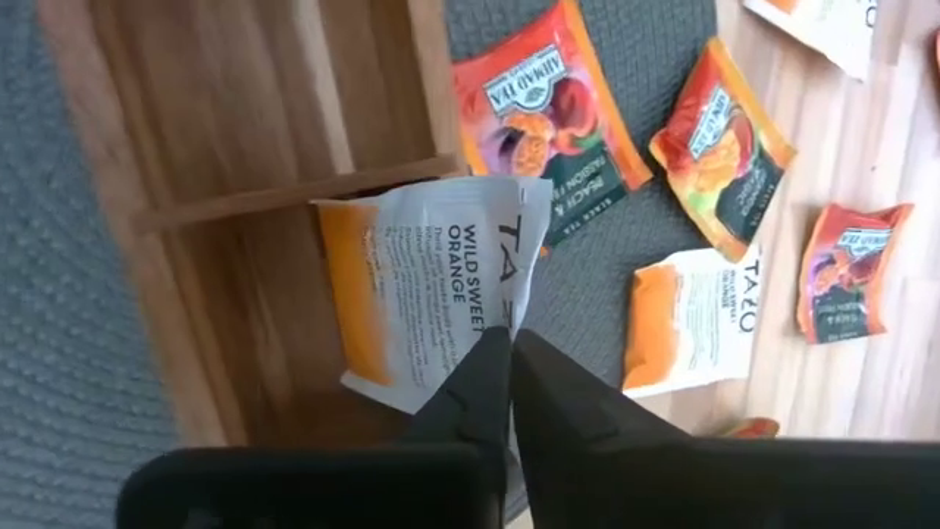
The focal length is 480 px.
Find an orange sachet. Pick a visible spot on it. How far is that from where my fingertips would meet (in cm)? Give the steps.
Where the fingertips would meet: pixel (511, 348), depth: about 10.9 cm
Orange sachet: pixel (854, 240), depth: about 24.5 cm
Forward = object depth - fingertip depth = 24.5 - 10.9 = 13.6 cm
Right of the fingertips: about 19.2 cm
Down from the fingertips: about -3.2 cm
Straight-line distance = sqrt(forward^2 + right^2 + down^2) = sqrt(13.6^2 + 19.2^2 + (-3.2)^2) = 23.7 cm
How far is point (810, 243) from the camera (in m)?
0.241
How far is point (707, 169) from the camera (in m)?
0.198
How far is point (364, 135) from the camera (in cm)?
14.7
